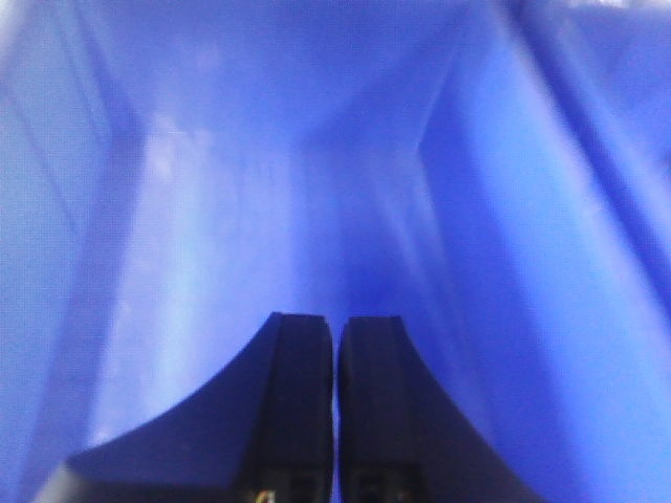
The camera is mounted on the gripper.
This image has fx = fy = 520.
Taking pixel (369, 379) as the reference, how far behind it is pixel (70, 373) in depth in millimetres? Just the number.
273
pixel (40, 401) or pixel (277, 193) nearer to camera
pixel (40, 401)
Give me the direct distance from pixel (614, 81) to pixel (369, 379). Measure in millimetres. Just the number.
547
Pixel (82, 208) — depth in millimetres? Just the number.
426
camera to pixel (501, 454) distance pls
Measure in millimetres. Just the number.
355
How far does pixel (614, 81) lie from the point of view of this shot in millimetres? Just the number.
523
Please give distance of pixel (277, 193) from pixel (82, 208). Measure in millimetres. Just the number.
167
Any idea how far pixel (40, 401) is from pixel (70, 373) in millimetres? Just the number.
24
